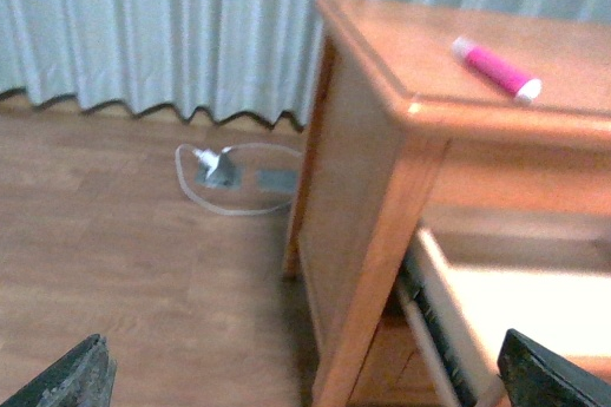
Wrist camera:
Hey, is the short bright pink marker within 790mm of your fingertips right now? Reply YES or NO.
YES
